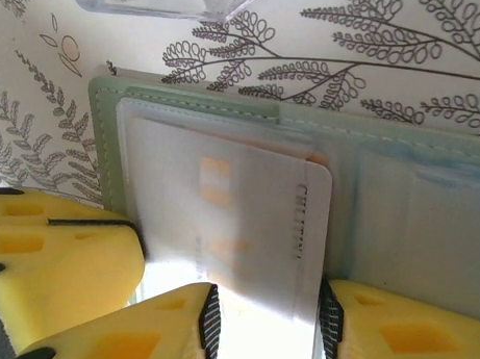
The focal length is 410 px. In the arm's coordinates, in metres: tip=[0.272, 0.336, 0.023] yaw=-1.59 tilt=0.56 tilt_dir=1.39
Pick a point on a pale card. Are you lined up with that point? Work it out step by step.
Pale card: pixel (242, 228)
Going straight down, the gripper lands at: (279, 288)
Error right in the image ~ -0.009 m
Error up in the image ~ 0.014 m
Image right, in the arm's axes = (cos(yaw), sin(yaw)) = (cos(-1.59), sin(-1.59)) = (-0.019, -1.000)
Image up, in the arm's axes = (-sin(yaw), cos(yaw)) = (1.000, -0.019)
Move = error right * image right + error up * image up = -0.009 * (-0.019, -1.000) + 0.014 * (1.000, -0.019) = (0.014, 0.009) m
Target = tip + move = (0.272, 0.336) + (0.014, 0.009) = (0.286, 0.345) m
Distance to move = sqrt(0.014**2 + 0.009**2) = 0.017 m
Lined up (within 0.02 m)? 0.017 < 0.02, so yes
